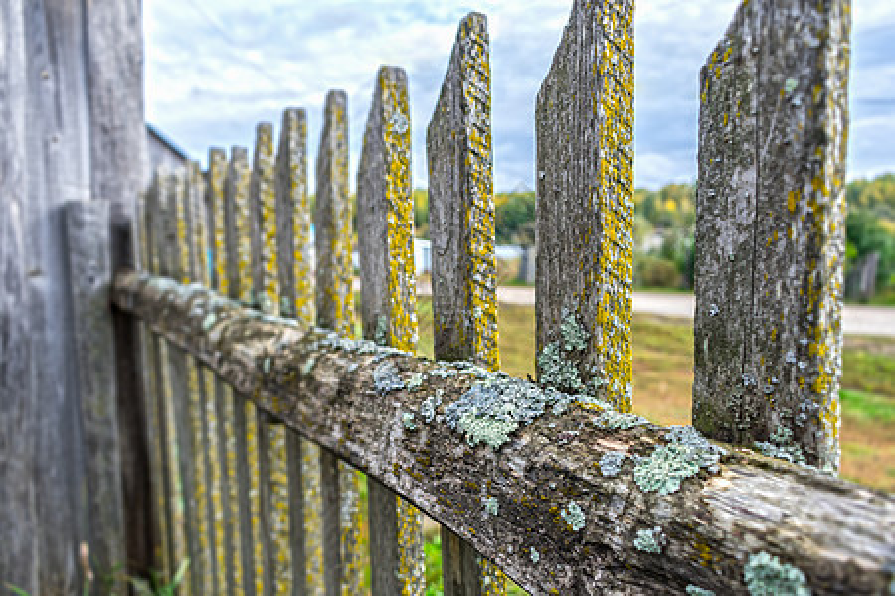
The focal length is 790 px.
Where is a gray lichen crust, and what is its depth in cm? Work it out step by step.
Position in the image: (677, 461)
Edge pixels: (637, 483), (709, 442)
Apparent size = √((709 - 637)² + (483 - 442)²) = 83 px
Actual size ≈ 5.0 cm
Distance from the camera = focal length · actual size / apparent size = 790 · 5.0 / 83 = 47.6 cm
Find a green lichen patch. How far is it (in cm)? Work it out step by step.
Position in the image: (500, 408)
Edge pixels: (446, 422), (573, 396)
Apparent size = √((573 - 446)² + (422 - 396)²) = 130 px
Actual size ≈ 9.5 cm
Distance from the camera = focal length · actual size / apparent size = 790 · 9.5 / 130 = 57.7 cm
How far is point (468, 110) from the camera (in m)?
0.645
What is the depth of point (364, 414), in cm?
71.9
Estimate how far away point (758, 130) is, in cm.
46.4
